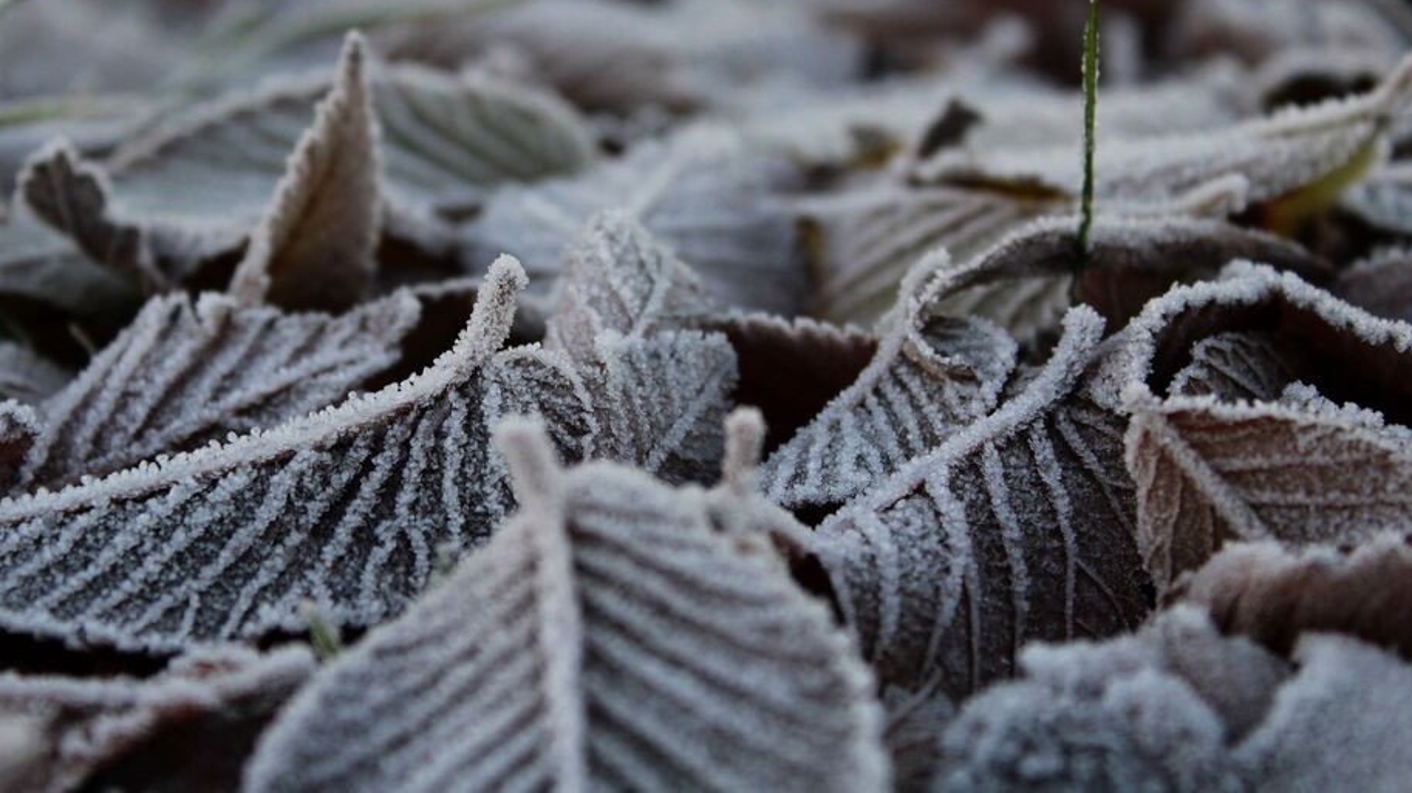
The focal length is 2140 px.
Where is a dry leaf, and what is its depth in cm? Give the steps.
Pixel: (992, 535)
Edge pixels: (873, 662), (1103, 415)
Apparent size = √((1103 − 873)² + (662 − 415)²) = 338 px
Actual size ≈ 3.0 cm
Depth = focal length × actual size ÷ apparent size = 2140 × 3.0 ÷ 338 = 19.0 cm
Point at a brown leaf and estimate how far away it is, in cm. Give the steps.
Pixel: (320, 207)
Edge pixels: (288, 308), (362, 42)
Apparent size = √((362 − 288)² + (308 − 42)²) = 276 px
Actual size ≈ 2.9 cm
Depth = focal length × actual size ÷ apparent size = 2140 × 2.9 ÷ 276 = 22.5 cm
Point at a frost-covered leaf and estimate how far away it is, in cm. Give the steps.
Pixel: (252, 149)
Edge pixels: (39, 212), (569, 115)
Apparent size = √((569 − 39)² + (212 − 115)²) = 539 px
Actual size ≈ 6.7 cm
Depth = focal length × actual size ÷ apparent size = 2140 × 6.7 ÷ 539 = 26.6 cm
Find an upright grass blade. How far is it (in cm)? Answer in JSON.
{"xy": [1087, 150], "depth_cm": 21.3}
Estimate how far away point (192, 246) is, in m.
0.235
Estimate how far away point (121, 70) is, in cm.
35.4
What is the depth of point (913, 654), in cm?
18.5
